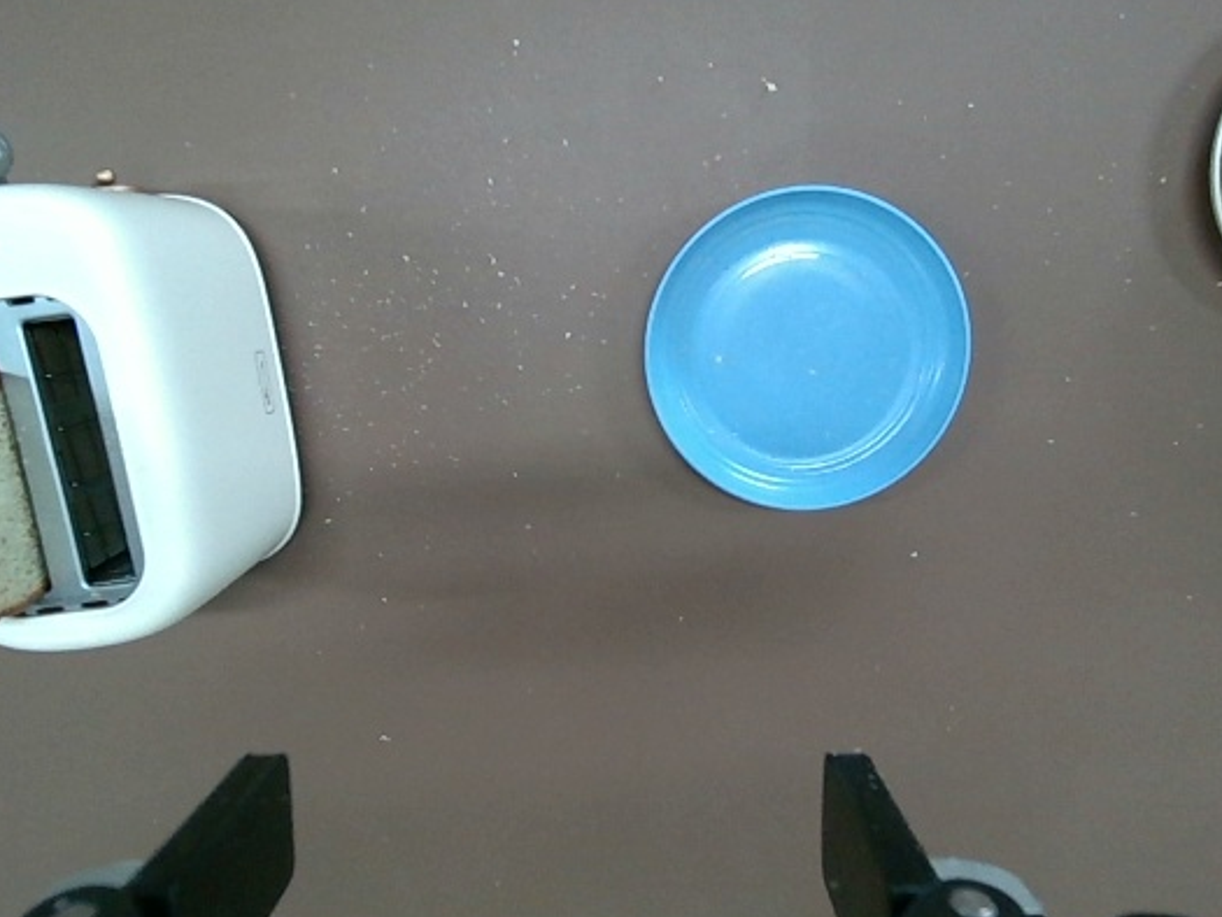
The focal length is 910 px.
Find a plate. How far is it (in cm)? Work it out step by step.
Pixel: (808, 329)
Edge pixels: (645, 347), (969, 347)
Size in the image = 969 - 645 = 324 px
Actual size: about 19.8 cm
Distance from the camera = focal length * actual size / size in the image = 910 * 19.8 / 324 = 55.6 cm
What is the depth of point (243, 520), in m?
0.489
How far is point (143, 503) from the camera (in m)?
0.419
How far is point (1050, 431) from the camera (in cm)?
58.2
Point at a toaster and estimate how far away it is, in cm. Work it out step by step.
Pixel: (115, 303)
Edge pixels: (36, 185), (143, 635)
Size in the image = sqrt((143 - 36)^2 + (635 - 185)^2) = 463 px
Actual size: about 21.4 cm
Distance from the camera = focal length * actual size / size in the image = 910 * 21.4 / 463 = 42.1 cm
